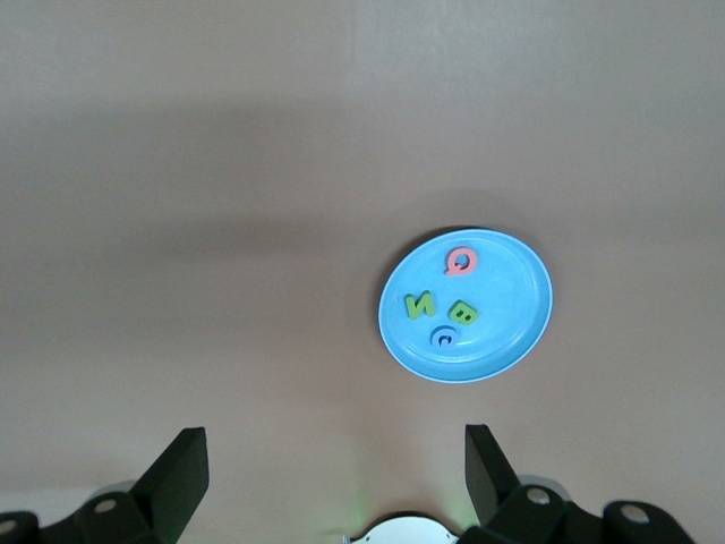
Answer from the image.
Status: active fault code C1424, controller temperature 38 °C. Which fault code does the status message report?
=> Fault code C1424
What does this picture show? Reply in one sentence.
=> A blue plate holding four small coloured letters sits on a plain grey-beige surface, with dark gripper fingers at the bottom of the view.
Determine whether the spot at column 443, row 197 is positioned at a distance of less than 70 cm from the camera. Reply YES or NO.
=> YES
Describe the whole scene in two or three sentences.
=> The camera looks at a smooth, plain grey-beige surface with soft shadows across it. A round blue plate right of centre carries a few small letter shapes in pink, green and blue. Two black gripper fingers reach in from the lower corners, and part of a white rounded object shows between them at the bottom edge.
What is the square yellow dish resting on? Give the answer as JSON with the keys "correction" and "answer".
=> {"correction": "The dish is round and blue, not square and yellow.", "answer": "It rests on a plain grey-beige surface."}
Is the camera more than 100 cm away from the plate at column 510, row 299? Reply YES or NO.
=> NO
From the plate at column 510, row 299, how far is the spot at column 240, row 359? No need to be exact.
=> ~34 cm
